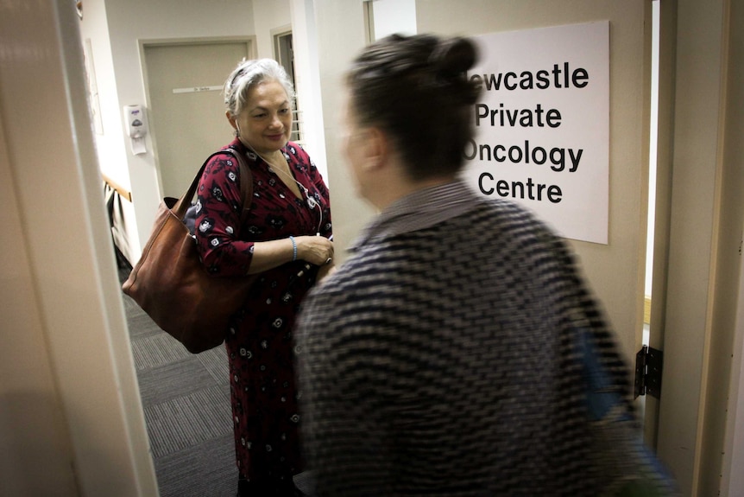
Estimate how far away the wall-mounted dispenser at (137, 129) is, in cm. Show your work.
Edge pixels: (134, 104), (140, 154)
Physical size ≈ 40.1 cm
Apparent size = √((140 - 134)² + (154 - 104)²) = 50 px
Focal length ≈ 600 px
Distance from the camera = focal length · physical size / apparent size = 600 · 40.1 / 50 = 481.2 cm
